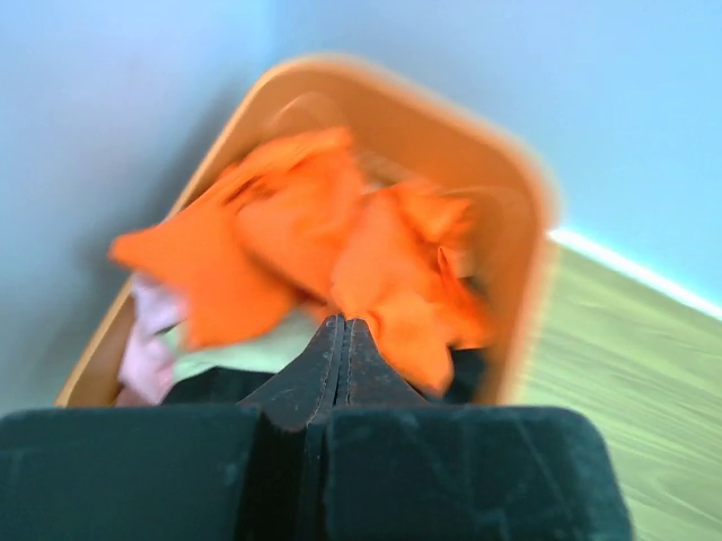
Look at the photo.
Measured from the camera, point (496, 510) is 2.9 centimetres away.
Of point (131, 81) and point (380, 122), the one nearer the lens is point (131, 81).
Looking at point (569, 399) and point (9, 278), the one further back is point (569, 399).
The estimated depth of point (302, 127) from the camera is 41.8 centimetres.
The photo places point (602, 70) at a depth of 36.1 centimetres.
